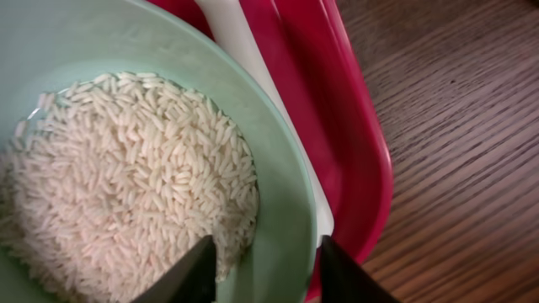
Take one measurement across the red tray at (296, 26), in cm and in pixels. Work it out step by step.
Actual size ≈ 3.0 cm
Opposite edges: (298, 132), (371, 103)
Apparent size = √((371 − 298)² + (132 − 103)²) = 79 px
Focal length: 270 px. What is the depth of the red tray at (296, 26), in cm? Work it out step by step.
Distance from the camera = focal length × actual size / apparent size = 270 × 3.0 / 79 = 10.3 cm
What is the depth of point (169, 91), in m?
0.091
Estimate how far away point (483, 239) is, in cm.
14.4
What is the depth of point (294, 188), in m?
0.085
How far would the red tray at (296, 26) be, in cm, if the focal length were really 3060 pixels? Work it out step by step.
Distance from the camera = focal length × actual size / apparent size = 3060 × 3.0 / 79 = 116.2 cm
